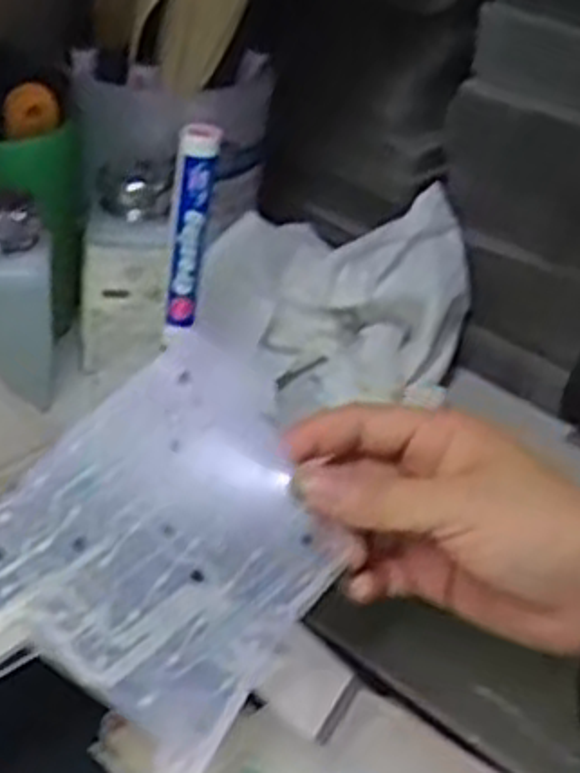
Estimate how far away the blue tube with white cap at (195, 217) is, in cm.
49.6
